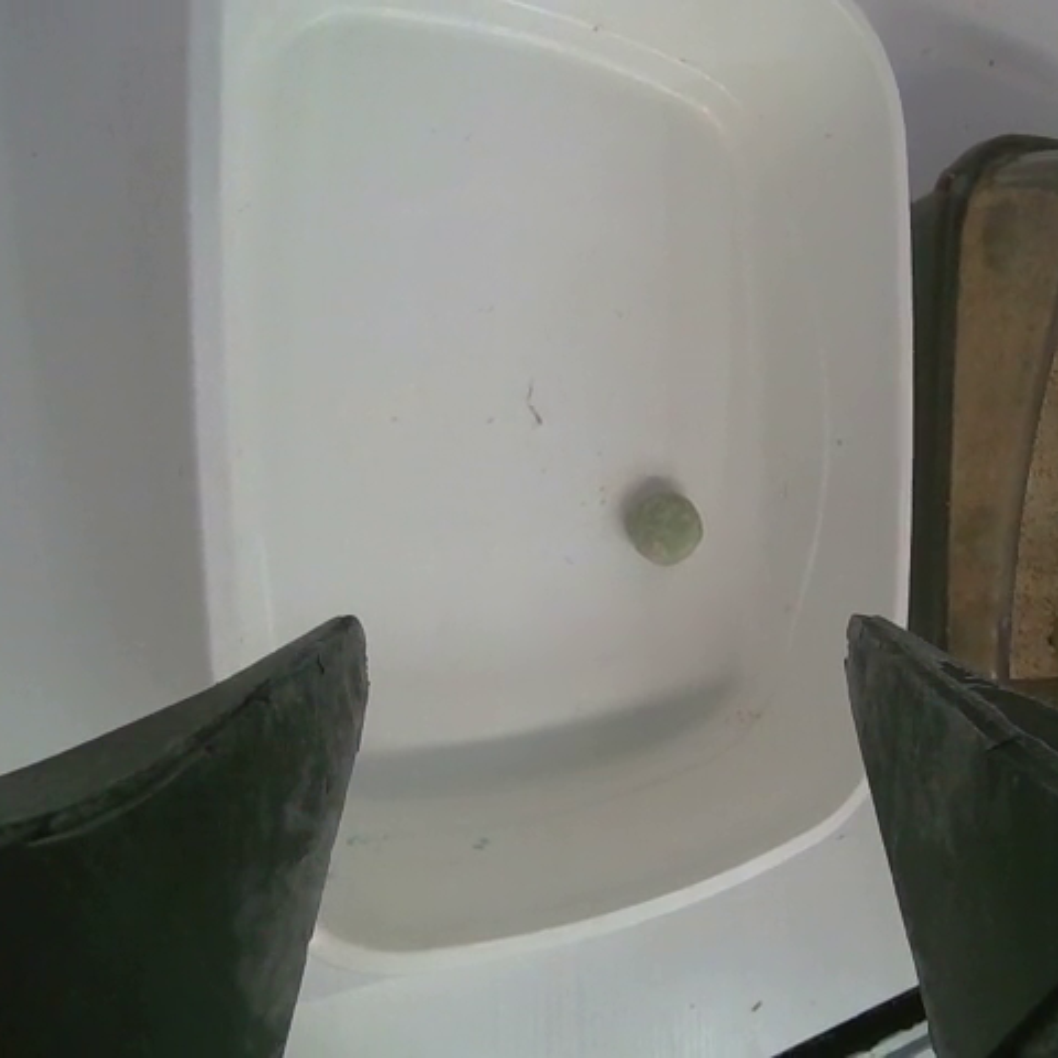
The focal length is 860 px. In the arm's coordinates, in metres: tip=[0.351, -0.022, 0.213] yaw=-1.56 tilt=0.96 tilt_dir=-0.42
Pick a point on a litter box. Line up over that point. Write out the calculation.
Litter box: pixel (558, 254)
Going straight down, the gripper lands at: (336, 566)
Error right in the picture ≈ 0.092 m
Error up in the picture ≈ 0.127 m
Picture right, in the arm's axes = (cos(yaw), sin(yaw)) = (cos(-1.56), sin(-1.56)) = (0.011, -1.000)
Picture up, in the arm's axes = (-sin(yaw), cos(yaw)) = (1.000, 0.011)
Move = error right * picture right + error up * picture up = 0.092 * (0.011, -1.000) + 0.127 * (1.000, 0.011) = (0.128, -0.091) m
New position = tip + move = (0.351, -0.022) + (0.128, -0.091) = (0.479, -0.113) m
Length of the move = sqrt(0.128^2 + (-0.091)^2) = 0.157 m
Lined up before moving (within 0.02 m)? 0.157 >= 0.02, so no
